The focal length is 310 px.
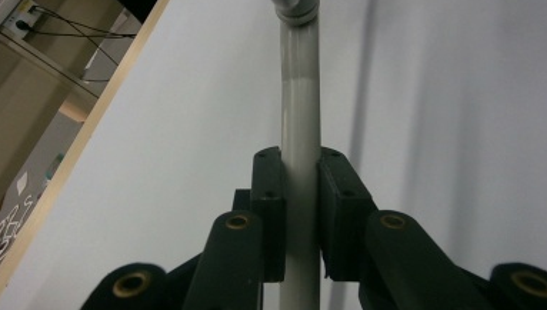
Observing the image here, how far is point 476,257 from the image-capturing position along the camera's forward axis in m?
0.16

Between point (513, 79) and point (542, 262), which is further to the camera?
point (513, 79)

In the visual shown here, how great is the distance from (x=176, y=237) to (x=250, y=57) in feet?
0.65

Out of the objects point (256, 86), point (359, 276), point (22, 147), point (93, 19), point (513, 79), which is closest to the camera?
point (359, 276)

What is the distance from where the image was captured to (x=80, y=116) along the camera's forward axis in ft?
6.43

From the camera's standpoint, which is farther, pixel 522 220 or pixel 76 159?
pixel 76 159

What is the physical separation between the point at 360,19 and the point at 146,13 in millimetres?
1407

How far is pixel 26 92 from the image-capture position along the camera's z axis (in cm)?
139.1

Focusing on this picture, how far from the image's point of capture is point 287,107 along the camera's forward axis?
104 mm

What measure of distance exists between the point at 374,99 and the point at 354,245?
17.7 centimetres

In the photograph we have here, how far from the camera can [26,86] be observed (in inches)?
54.65

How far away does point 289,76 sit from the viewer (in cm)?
10.6

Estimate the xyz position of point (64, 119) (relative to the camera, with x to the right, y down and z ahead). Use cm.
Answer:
(-150.4, -25.8, 220.6)

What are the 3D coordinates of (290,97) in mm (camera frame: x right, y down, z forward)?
(6, -19, 104)

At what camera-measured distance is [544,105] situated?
0.580 ft

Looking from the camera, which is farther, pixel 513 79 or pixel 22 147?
pixel 22 147

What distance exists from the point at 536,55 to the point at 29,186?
256.4 cm

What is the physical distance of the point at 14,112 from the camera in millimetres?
1367

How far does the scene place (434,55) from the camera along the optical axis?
0.742ft

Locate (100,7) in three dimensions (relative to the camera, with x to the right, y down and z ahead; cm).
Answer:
(-89.9, -76.6, 158.5)

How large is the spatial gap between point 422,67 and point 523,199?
0.364ft

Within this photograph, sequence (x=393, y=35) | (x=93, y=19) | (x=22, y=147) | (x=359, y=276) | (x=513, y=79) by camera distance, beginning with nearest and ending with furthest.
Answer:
(x=359, y=276) < (x=513, y=79) < (x=393, y=35) < (x=22, y=147) < (x=93, y=19)

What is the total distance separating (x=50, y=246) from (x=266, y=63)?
32.0 centimetres
